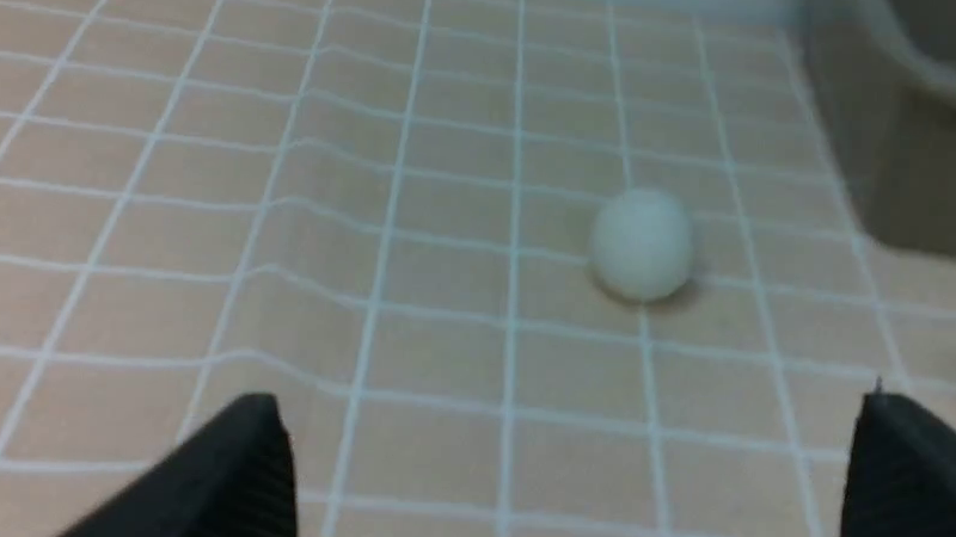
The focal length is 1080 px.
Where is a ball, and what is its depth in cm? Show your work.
Pixel: (644, 230)
Edges: (642, 189), (642, 302)
Span in pixels = 302 − 189 = 113 px
Physical span ≈ 4.0 cm
Depth = focal length × physical span / span in pixels = 1080 × 4.0 / 113 = 38.2 cm
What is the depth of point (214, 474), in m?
0.093
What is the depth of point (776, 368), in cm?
38.1
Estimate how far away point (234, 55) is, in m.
0.466
